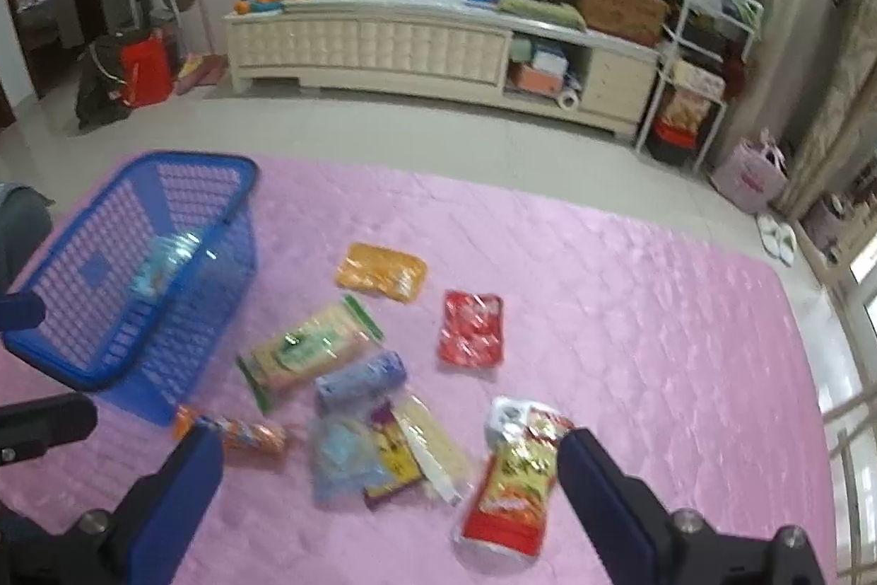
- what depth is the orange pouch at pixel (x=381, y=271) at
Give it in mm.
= 452
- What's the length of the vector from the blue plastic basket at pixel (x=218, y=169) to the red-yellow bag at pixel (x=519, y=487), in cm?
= 39.7
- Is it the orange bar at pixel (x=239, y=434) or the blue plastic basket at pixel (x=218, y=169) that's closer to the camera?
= orange bar
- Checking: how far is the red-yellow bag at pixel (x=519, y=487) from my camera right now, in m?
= 0.307
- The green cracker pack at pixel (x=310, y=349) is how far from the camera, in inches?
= 15.1
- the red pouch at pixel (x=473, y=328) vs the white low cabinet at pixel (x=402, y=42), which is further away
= white low cabinet
